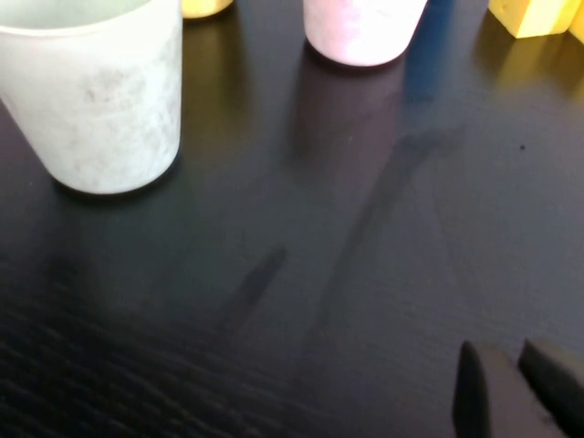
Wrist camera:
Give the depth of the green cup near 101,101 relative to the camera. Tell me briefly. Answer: About 19.8 centimeters.
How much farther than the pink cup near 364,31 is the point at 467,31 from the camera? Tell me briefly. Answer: It's 5.1 centimeters deeper.
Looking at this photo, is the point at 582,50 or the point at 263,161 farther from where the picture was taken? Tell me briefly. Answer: It would be the point at 582,50.
